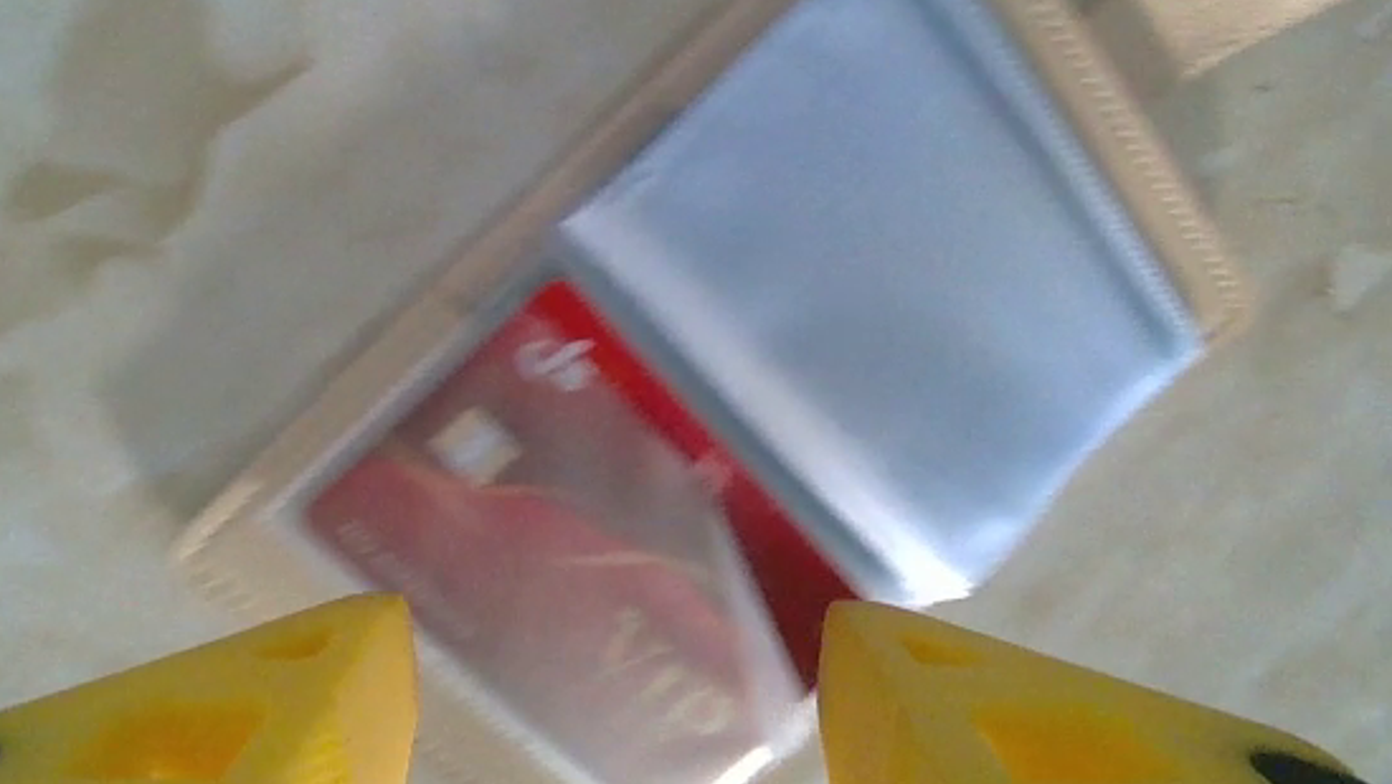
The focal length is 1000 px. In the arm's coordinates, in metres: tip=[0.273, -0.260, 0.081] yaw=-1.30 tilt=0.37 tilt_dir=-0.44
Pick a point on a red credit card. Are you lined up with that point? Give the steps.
Red credit card: pixel (576, 607)
Going straight down, the gripper lands at: (518, 437)
Offset right in the picture ≈ 0.009 m
Offset up in the picture ≈ -0.030 m
Picture right, in the arm's axes = (cos(yaw), sin(yaw)) = (cos(-1.30), sin(-1.30)) = (0.267, -0.964)
Picture up, in the arm's axes = (-sin(yaw), cos(yaw)) = (0.964, 0.267)
Move = offset right × picture right + offset up × picture up = 0.009 × (0.267, -0.964) + (-0.030) × (0.964, 0.267) = (-0.027, -0.017) m
Target = tip + move = (0.273, -0.260) + (-0.027, -0.017) = (0.246, -0.277) m
Length of the move = √((-0.027)² + (-0.017)²) = 0.032 m
Lined up (within 0.02 m)? 0.032 ≥ 0.02, so no
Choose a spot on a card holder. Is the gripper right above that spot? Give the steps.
Card holder: pixel (1033, 74)
Going straight down, the gripper lands at: (518, 437)
Offset right in the picture ≈ 0.084 m
Offset up in the picture ≈ 0.056 m
Picture right, in the arm's axes = (cos(yaw), sin(yaw)) = (cos(-1.30), sin(-1.30)) = (0.267, -0.964)
Picture up, in the arm's axes = (-sin(yaw), cos(yaw)) = (0.964, 0.267)
Move = offset right × picture right + offset up × picture up = 0.084 × (0.267, -0.964) + 0.056 × (0.964, 0.267) = (0.076, -0.066) m
Target = tip + move = (0.273, -0.260) + (0.076, -0.066) = (0.349, -0.326) m
Length of the move = √(0.076² + (-0.066)²) = 0.101 m
Lined up (within 0.02 m)? 0.101 ≥ 0.02, so no
